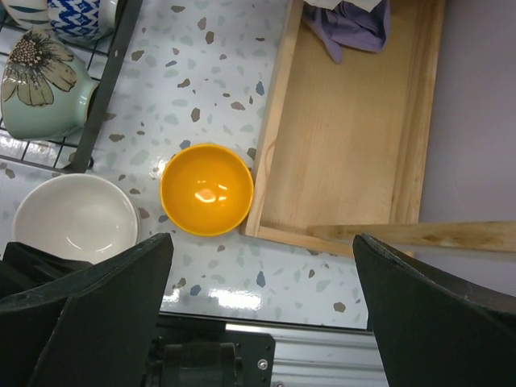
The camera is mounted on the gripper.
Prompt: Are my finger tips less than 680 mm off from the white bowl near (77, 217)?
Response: Yep.

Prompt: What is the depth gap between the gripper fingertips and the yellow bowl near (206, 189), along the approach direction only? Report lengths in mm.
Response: 191 mm.

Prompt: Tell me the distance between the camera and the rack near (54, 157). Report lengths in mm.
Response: 400 mm.

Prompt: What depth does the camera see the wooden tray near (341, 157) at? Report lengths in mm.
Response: 477 mm.

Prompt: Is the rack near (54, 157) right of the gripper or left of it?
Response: Left.

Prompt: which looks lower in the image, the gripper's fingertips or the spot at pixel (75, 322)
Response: The spot at pixel (75, 322).

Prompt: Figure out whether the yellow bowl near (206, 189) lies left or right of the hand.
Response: Left.

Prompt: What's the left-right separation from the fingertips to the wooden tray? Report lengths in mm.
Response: Right: 117 mm.

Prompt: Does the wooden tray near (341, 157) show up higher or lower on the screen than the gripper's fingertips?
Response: Higher.

